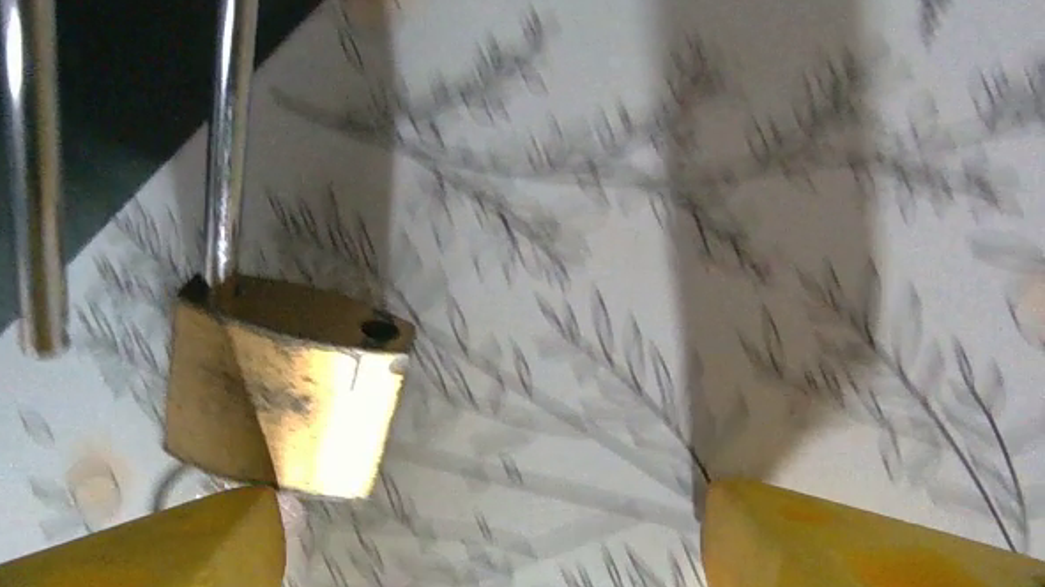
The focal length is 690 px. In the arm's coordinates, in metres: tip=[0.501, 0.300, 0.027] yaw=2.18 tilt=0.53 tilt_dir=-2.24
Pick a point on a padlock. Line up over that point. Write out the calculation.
Padlock: pixel (285, 388)
Spot straight below the gripper: (500, 502)
Error right in the image ≈ -0.026 m
Error up in the image ≈ 0.019 m
Image right, in the arm's axes = (cos(yaw), sin(yaw)) = (cos(2.18), sin(2.18)) = (-0.572, 0.820)
Image up, in the arm's axes = (-sin(yaw), cos(yaw)) = (-0.820, -0.572)
Move = error right × image right + error up × image up = -0.026 × (-0.572, 0.820) + 0.019 × (-0.820, -0.572) = (-0.001, -0.032) m
Goal = tip + move = (0.501, 0.300) + (-0.001, -0.032) = (0.500, 0.268) m
Length of the move = √((-0.001)² + (-0.032)²) = 0.032 m
Lined up before the move (within 0.02 m)? 0.032 ≥ 0.02, so no
